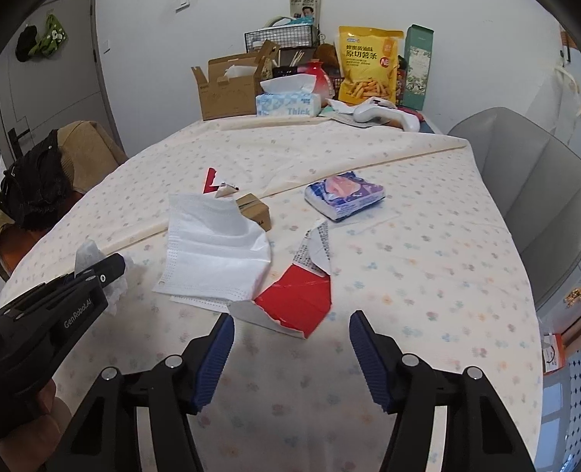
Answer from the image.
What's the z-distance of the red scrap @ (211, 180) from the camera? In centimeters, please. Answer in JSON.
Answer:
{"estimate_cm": 27.8}
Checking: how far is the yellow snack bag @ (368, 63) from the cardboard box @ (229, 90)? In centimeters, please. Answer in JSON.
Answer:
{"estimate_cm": 42.9}
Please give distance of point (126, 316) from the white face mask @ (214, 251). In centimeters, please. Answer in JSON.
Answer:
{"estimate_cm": 9.7}
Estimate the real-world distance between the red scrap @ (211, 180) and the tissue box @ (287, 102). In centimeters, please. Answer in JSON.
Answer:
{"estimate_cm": 31.4}
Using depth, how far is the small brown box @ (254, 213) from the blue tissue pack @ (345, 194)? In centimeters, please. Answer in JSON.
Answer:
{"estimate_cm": 9.2}
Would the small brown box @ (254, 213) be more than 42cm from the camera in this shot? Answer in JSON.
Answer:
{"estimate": false}
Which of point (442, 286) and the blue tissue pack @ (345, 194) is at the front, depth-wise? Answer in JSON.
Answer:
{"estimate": "point (442, 286)"}
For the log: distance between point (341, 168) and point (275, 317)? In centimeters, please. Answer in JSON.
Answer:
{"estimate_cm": 21.4}
